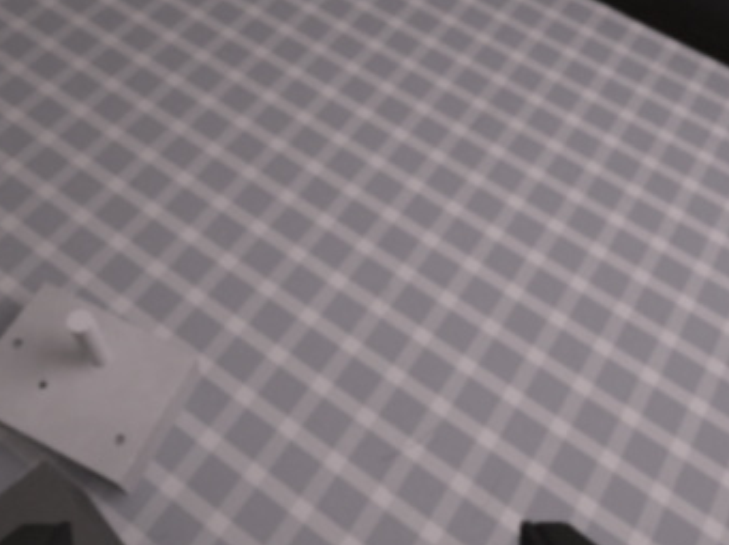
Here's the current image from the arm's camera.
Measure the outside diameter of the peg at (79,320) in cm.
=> 1.1cm
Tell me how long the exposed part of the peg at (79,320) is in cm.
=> 4.4cm
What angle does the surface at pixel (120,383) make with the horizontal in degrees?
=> 0°
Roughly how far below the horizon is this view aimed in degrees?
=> 60°
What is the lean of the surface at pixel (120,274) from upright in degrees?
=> 90°
